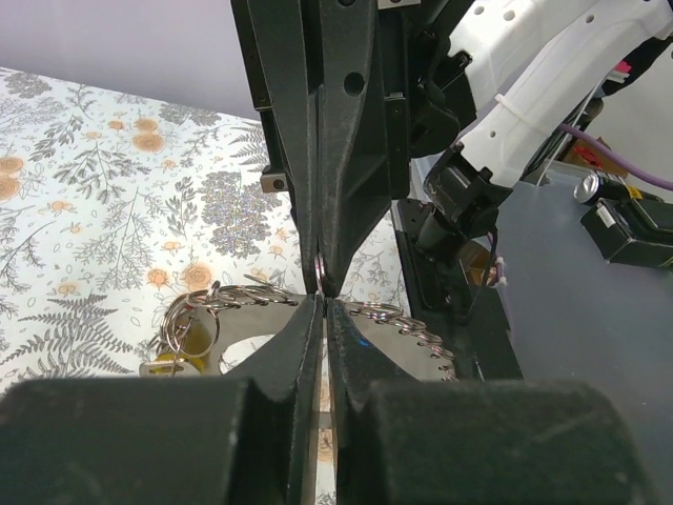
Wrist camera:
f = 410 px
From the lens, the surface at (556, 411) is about 3 cm away.
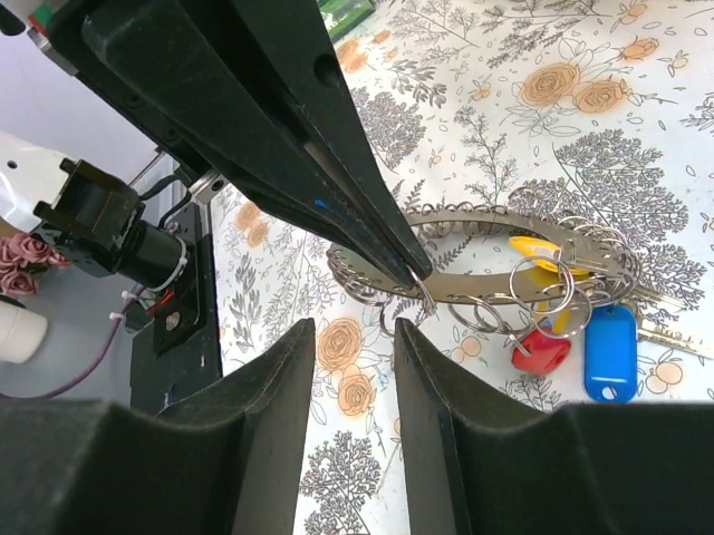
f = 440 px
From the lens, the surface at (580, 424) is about 3 cm away.
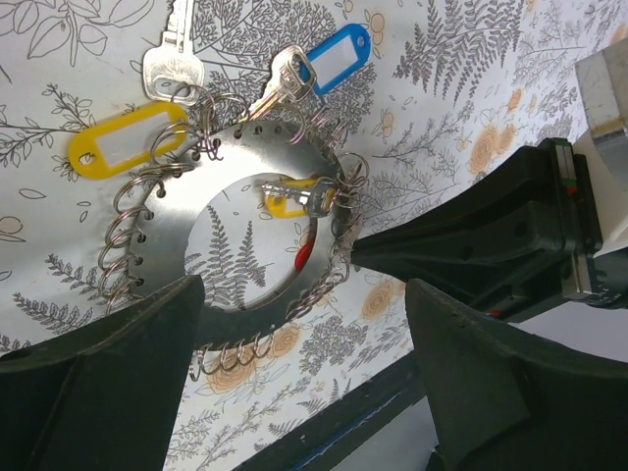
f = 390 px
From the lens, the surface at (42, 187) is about 14 cm away.
